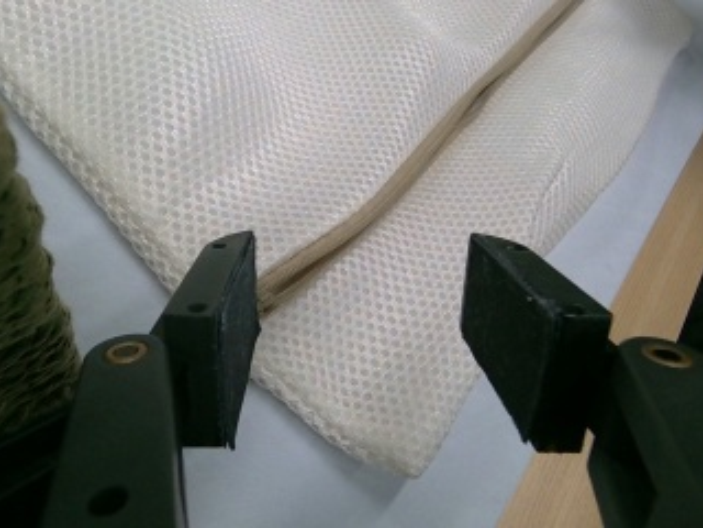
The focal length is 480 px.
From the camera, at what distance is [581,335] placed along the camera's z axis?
0.075 m

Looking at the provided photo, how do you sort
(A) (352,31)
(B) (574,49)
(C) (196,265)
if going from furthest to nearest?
(B) (574,49)
(A) (352,31)
(C) (196,265)

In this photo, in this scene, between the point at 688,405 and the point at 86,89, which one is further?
the point at 86,89

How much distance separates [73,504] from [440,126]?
21.1cm

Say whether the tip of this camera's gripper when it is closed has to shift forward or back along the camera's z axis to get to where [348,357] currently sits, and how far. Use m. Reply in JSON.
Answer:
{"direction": "forward", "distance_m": 0.059}

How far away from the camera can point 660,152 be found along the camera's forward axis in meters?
0.303

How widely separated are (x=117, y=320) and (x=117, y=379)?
92 millimetres

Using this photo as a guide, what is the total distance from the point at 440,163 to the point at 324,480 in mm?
142

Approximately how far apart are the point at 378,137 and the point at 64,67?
12.4 centimetres

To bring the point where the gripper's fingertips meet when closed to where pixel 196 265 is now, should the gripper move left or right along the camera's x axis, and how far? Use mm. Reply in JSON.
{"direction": "left", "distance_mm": 32}

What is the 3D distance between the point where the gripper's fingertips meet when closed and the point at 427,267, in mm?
89

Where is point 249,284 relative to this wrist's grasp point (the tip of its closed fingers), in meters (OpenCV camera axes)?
(-0.025, 0.003, -0.002)

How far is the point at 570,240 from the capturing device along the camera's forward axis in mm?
244

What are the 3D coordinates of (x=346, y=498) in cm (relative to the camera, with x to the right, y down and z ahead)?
(-0.2, 7.7, 15.6)

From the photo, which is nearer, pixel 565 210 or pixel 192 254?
pixel 192 254

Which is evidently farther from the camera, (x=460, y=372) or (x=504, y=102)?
(x=504, y=102)

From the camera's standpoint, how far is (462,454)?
0.584 feet

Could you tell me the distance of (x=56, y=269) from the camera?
0.143 metres

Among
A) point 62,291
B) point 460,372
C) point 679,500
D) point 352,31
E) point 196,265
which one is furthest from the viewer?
point 352,31

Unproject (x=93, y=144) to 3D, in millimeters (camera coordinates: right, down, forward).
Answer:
(-91, -42, 160)

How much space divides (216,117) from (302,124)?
36 mm

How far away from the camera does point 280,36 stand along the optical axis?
0.210 m

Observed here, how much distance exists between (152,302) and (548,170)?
0.624 feet

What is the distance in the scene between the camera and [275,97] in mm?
197

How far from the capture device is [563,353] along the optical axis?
0.250ft

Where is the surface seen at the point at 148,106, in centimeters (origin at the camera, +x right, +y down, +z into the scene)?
(-7.6, -5.9, 17.2)

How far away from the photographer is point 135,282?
5.96 inches
